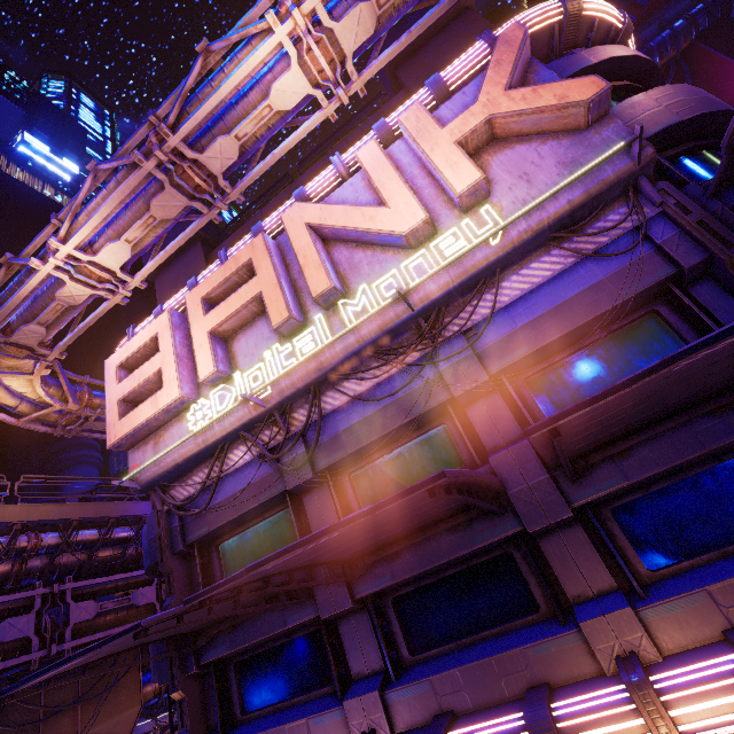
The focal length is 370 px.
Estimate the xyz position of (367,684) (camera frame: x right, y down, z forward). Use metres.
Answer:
(0.01, 6.66, 7.71)

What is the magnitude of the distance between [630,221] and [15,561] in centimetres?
2354

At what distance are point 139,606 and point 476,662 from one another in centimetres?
1793

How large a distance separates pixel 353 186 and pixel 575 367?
753cm

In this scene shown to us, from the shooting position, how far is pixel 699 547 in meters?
6.42

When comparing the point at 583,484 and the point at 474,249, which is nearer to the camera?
the point at 583,484

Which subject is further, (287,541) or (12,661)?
(12,661)

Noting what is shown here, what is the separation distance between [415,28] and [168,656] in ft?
56.8

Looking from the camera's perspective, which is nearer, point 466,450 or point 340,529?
point 340,529

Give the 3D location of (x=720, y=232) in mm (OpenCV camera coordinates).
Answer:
(6485, -2470, 6727)

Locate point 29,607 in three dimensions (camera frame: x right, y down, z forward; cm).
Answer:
(-1354, 963, 1471)

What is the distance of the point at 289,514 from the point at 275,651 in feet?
10.8

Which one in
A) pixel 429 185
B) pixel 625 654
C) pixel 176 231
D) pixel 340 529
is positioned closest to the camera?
pixel 340 529

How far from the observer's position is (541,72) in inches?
339

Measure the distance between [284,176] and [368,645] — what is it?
1849cm

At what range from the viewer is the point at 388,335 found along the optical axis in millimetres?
8891

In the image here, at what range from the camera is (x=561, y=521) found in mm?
6852

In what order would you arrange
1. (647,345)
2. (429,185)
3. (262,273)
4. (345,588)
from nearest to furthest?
1. (647,345)
2. (345,588)
3. (429,185)
4. (262,273)

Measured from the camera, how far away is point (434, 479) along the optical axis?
13.0 ft

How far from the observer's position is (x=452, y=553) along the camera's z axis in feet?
24.7

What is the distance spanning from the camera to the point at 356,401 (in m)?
9.63

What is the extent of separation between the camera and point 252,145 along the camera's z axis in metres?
11.4

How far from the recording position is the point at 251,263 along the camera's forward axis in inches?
422
